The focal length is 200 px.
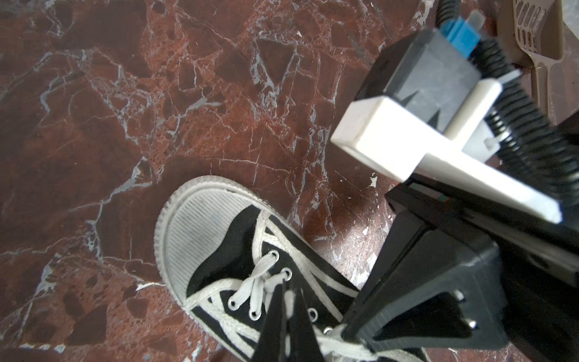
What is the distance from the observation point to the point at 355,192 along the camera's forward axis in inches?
8.37

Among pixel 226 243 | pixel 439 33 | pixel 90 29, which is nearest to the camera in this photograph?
pixel 439 33

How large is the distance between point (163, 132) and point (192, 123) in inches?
0.97

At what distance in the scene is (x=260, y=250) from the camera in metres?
0.145

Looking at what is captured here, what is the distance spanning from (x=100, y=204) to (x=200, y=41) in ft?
0.521

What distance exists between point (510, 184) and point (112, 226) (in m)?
0.245

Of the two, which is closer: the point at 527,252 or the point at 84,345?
the point at 527,252

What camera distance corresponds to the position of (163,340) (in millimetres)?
164

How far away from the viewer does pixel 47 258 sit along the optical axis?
0.500ft

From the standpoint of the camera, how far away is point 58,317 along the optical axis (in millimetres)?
151

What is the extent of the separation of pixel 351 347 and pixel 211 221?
0.114 m

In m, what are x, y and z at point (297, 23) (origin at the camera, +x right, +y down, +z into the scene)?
(0.009, -0.156, 0.216)

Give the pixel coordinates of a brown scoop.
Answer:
[539,31]

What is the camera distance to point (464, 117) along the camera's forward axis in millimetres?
74

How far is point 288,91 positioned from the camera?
207mm

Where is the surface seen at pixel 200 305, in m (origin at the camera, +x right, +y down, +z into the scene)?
(-0.060, 0.079, 0.138)

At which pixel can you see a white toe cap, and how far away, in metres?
(194, 238), 0.141 metres

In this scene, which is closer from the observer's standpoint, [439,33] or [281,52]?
[439,33]

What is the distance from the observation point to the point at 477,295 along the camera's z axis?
0.093 metres
